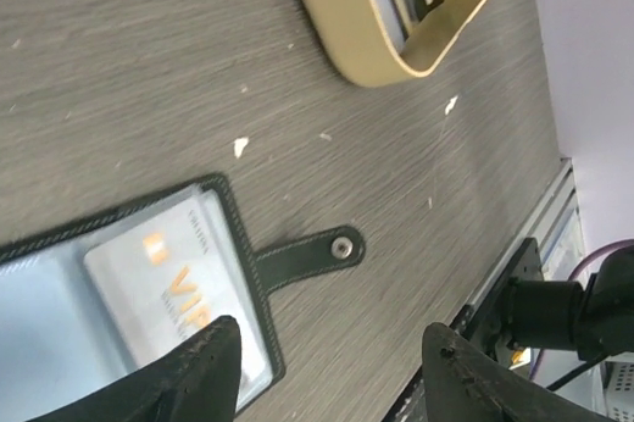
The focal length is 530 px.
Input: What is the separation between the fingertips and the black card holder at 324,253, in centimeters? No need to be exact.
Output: About 11 cm
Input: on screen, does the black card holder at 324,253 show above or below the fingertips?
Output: Above
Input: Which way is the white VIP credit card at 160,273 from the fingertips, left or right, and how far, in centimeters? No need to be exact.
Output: Left: 6 cm
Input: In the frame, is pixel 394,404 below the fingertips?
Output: Yes
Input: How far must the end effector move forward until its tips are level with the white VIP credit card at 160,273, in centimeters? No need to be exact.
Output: About 4 cm
